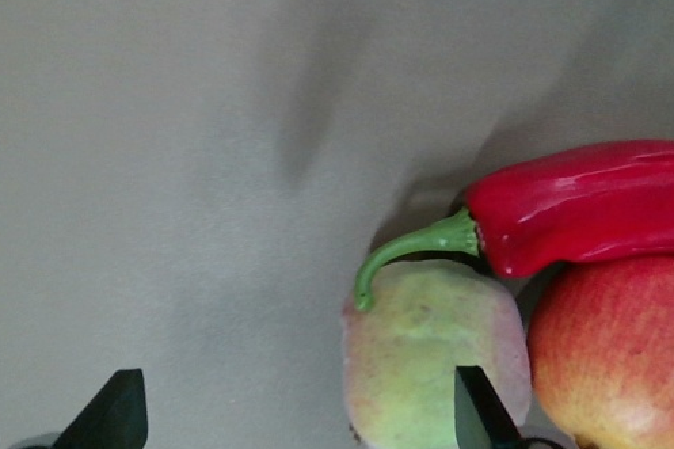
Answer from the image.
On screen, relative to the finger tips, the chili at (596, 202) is higher.
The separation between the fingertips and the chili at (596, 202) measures 4.3 in.
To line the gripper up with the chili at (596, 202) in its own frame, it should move 3.7 in to the right and 2.1 in up.
